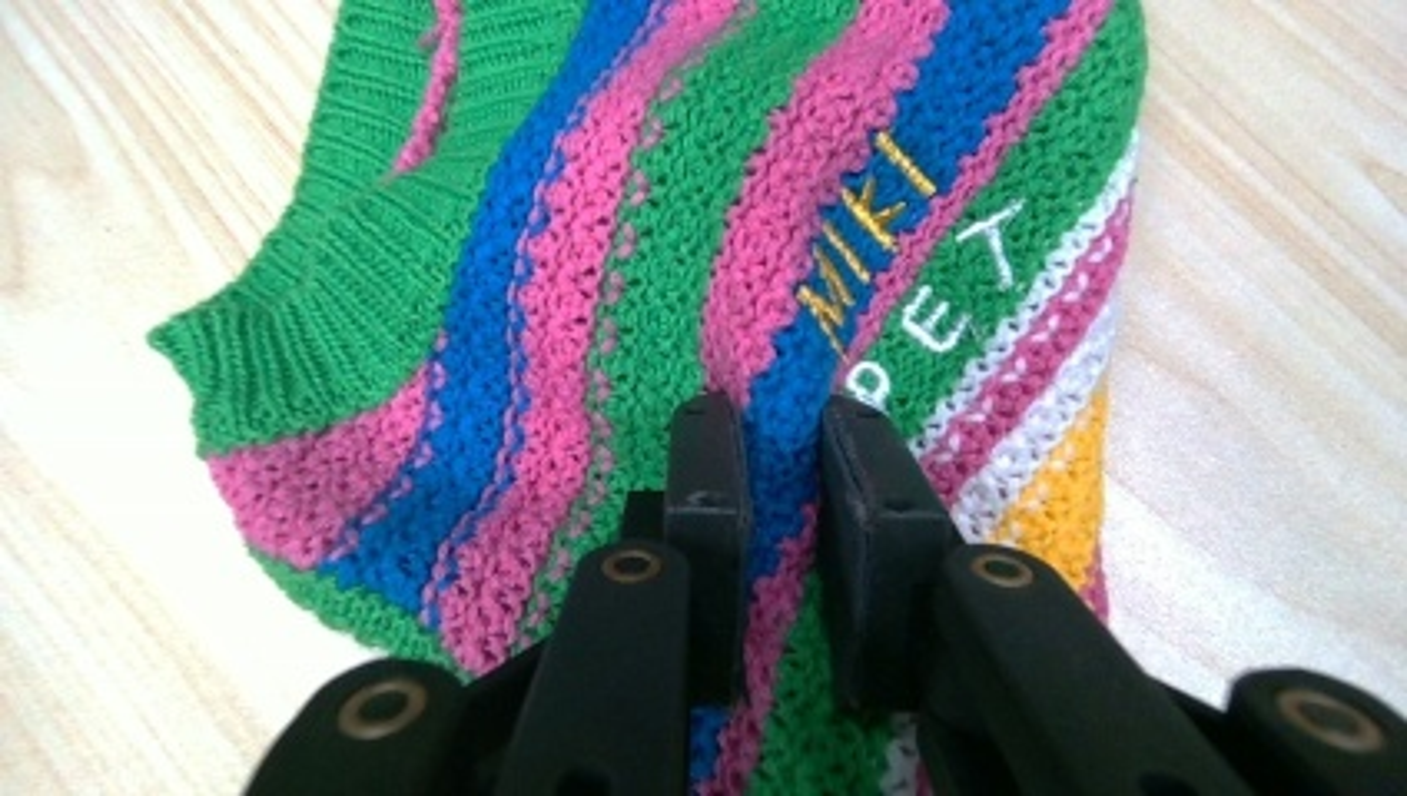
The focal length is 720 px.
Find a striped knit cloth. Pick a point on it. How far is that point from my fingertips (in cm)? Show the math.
Where the fingertips would meet: pixel (759, 453), depth ≈ 11.2 cm
Striped knit cloth: pixel (648, 203), depth ≈ 9.0 cm
Ahead = object depth − fingertip depth = 9.0 − 11.2 = -2.2 cm
Right of the fingertips ≈ -1.6 cm
Down from the fingertips ≈ -3.3 cm
Total distance = √(ahead² + right² + down²) = √((-2.2)² + (-1.6)² + (-3.3)²) = 4.3 cm
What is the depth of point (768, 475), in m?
0.089
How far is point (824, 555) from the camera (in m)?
0.086
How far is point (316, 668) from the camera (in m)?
0.121
